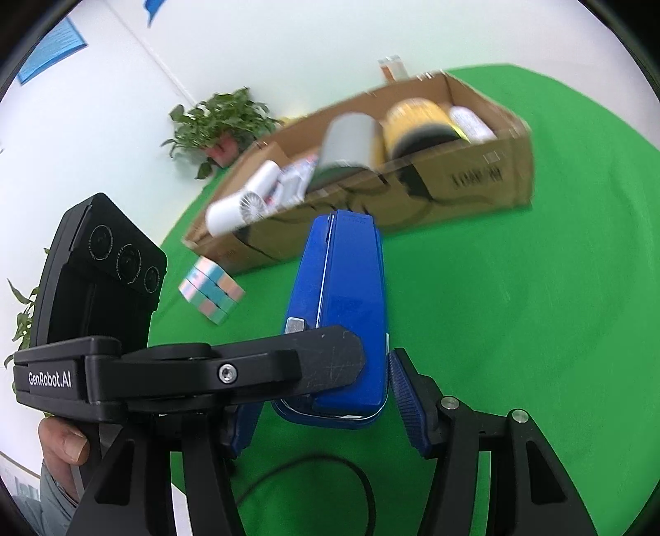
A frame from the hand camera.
more distant: the spot at pixel column 147, row 218 or the spot at pixel column 314, row 137 = spot at pixel column 147, row 218
which farther the spot at pixel column 476, row 346 or the spot at pixel column 321, row 105 = spot at pixel column 321, row 105
the spot at pixel column 395, row 130 depth value (centimeters) = 20.8
the spot at pixel column 395, row 130 / the spot at pixel column 307, row 353 distance (centimeters) = 22.6
the spot at pixel column 260, row 374 range from camera (centimeters) = 6.5
depth to the spot at pixel column 307, row 353 (centimeters) = 8.0
Euclidean distance the spot at pixel column 314, row 137 to the spot at pixel column 476, row 346 (centimeters) = 54.3
